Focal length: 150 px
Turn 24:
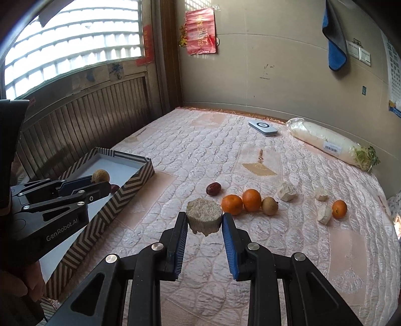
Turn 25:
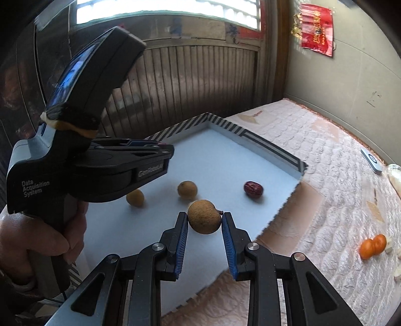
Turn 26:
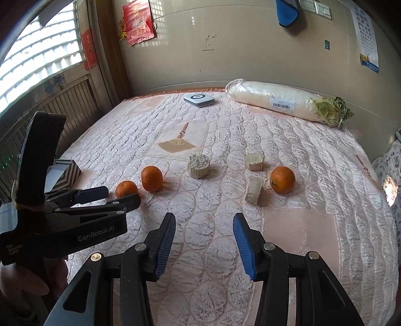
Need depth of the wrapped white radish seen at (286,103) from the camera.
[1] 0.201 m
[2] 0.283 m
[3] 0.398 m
[2] 0.283 m
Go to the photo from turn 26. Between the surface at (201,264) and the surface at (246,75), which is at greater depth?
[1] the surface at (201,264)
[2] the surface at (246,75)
[2] the surface at (246,75)
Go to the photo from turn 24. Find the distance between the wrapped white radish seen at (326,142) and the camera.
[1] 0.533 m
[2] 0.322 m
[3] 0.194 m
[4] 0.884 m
[2] 0.322 m
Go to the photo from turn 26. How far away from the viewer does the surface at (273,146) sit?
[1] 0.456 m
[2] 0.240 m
[2] 0.240 m
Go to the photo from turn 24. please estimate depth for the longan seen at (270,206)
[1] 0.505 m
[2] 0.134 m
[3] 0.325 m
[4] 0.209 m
[4] 0.209 m
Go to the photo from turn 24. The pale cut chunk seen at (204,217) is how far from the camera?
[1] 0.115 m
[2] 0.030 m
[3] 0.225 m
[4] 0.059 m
[1] 0.115 m
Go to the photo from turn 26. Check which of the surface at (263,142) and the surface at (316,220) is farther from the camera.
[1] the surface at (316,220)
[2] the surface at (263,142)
[2] the surface at (263,142)
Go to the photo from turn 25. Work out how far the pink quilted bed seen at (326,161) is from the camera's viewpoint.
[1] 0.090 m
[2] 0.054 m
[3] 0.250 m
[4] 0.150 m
[3] 0.250 m
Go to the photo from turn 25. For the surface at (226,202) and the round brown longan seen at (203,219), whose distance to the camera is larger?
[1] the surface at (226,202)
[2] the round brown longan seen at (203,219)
[1] the surface at (226,202)
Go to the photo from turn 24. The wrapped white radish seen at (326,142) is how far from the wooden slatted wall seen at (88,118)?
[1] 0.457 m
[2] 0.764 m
[2] 0.764 m
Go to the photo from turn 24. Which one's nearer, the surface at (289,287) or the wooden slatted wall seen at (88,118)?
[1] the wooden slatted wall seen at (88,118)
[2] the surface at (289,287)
[2] the surface at (289,287)
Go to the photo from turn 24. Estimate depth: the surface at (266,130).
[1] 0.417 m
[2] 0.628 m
[1] 0.417 m
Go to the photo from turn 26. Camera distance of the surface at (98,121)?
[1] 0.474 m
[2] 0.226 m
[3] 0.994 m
[1] 0.474 m
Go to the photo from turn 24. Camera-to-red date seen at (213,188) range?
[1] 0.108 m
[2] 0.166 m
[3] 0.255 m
[3] 0.255 m
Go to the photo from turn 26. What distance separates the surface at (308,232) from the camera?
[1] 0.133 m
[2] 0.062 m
[1] 0.133 m
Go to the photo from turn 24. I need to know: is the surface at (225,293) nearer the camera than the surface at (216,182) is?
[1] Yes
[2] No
[1] Yes
